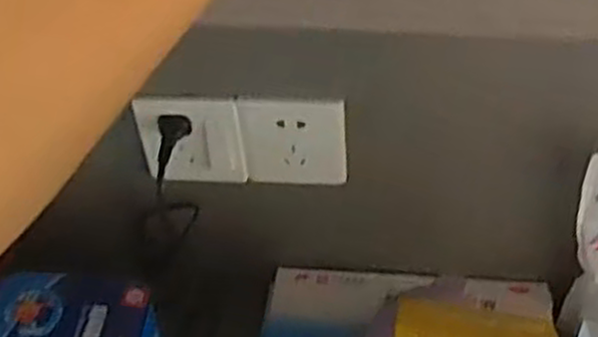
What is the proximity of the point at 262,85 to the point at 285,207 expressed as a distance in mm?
123

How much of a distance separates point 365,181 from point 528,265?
0.183 metres

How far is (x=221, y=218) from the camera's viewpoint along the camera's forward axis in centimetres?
72.8

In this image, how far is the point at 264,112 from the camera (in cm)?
66.5

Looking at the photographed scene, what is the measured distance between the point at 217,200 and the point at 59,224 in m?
0.163

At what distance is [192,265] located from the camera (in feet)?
2.375

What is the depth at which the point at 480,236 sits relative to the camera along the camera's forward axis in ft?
2.519

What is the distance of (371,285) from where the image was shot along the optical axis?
782 mm

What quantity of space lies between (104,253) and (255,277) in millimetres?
165

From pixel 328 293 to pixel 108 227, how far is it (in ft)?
0.762

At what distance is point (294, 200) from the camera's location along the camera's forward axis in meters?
0.749

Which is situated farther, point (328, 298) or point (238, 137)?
point (328, 298)

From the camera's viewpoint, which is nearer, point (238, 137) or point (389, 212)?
point (238, 137)

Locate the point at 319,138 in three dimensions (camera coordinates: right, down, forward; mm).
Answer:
(18, -26, 681)

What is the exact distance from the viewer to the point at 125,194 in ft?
2.637

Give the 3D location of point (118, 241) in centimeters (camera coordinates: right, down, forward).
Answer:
(-18.6, 7.6, 81.7)

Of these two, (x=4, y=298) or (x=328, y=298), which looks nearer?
(x=4, y=298)

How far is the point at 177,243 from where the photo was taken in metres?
0.713

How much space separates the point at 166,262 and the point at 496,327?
0.978ft

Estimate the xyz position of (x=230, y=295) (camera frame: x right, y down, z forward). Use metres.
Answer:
(-0.065, 0.121, 0.746)

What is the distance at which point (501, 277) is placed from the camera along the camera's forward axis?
776mm
